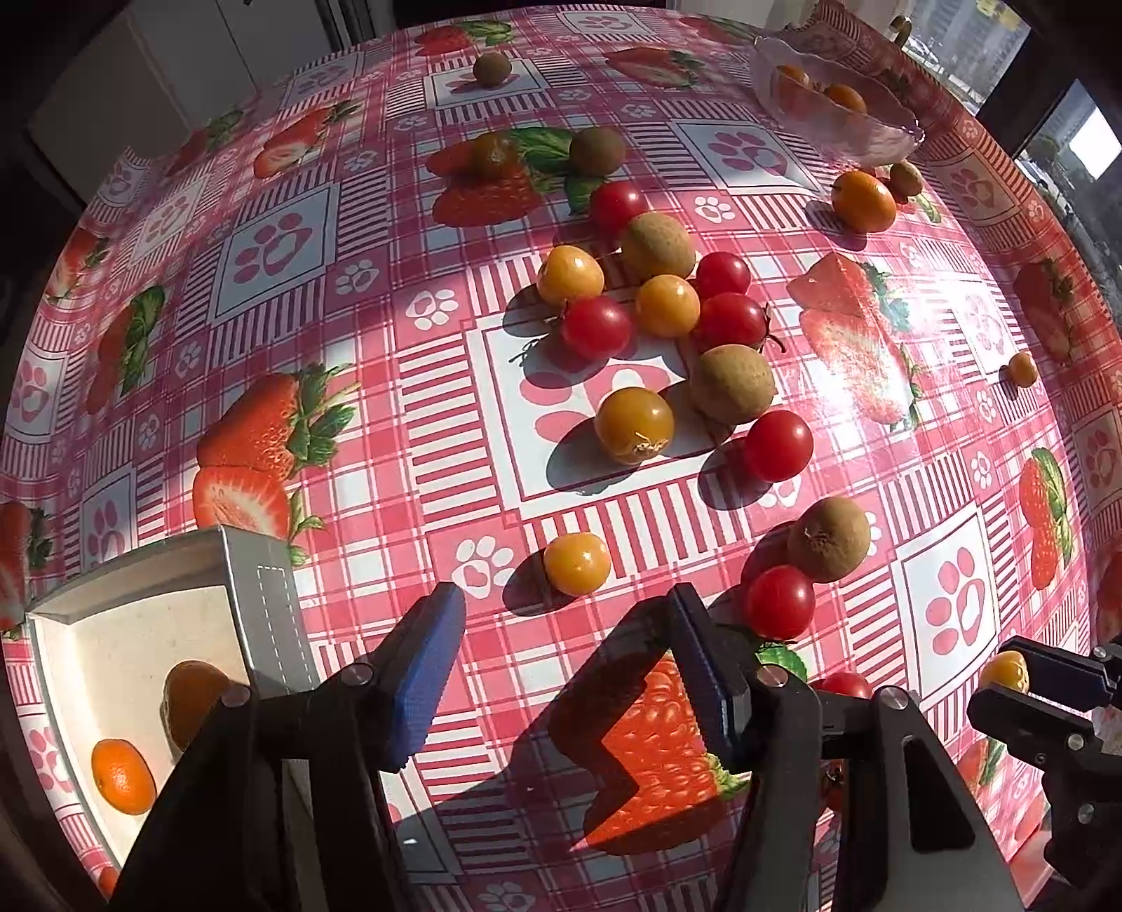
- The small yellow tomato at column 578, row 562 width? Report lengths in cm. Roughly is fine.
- Approx. 2 cm.
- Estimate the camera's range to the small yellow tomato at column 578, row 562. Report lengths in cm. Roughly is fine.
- Approx. 12 cm.
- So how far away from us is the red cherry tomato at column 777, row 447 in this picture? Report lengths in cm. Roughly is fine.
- Approx. 12 cm.
